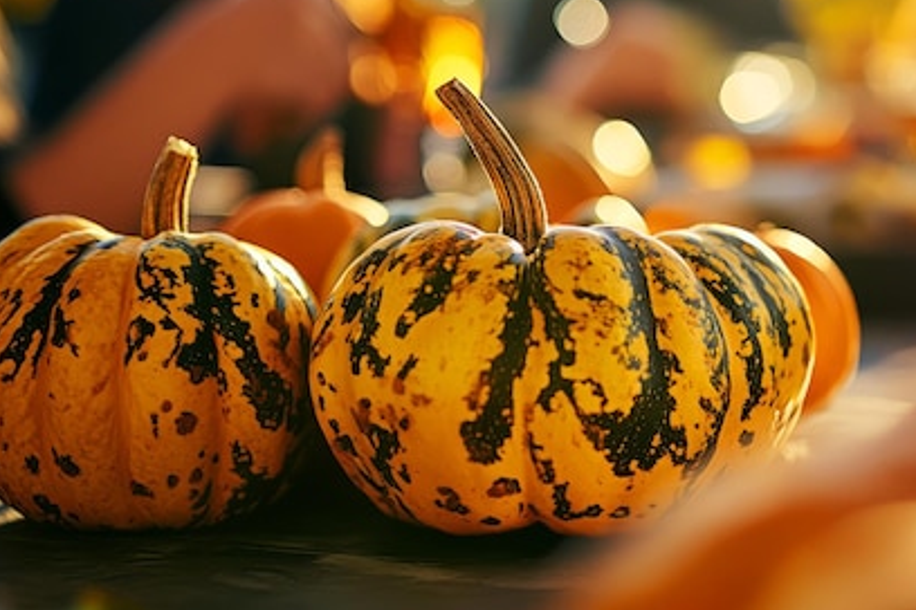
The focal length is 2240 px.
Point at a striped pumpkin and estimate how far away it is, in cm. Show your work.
Pixel: (553, 359)
Edge pixels: (310, 373), (813, 346)
Size in the image = sqrt((813 - 310)**2 + (373 - 346)**2) = 504 px
Physical size ~ 12.9 cm
Depth = focal length * physical size / size in the image = 2240 * 12.9 / 504 = 57.3 cm
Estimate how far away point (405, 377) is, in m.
0.564
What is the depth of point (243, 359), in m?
0.589
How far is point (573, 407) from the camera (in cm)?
56.5
